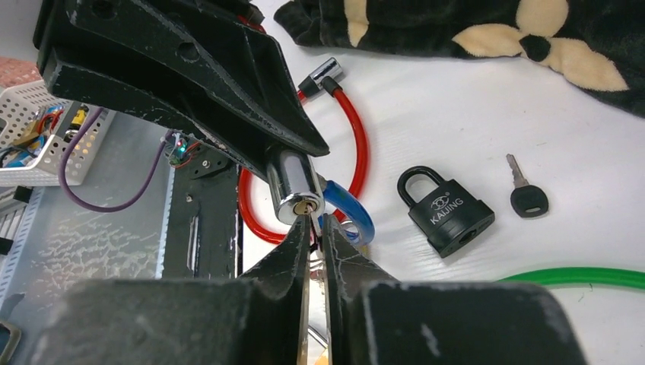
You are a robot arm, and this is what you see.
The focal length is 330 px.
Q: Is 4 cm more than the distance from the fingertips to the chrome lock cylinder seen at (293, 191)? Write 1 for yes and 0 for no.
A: 1
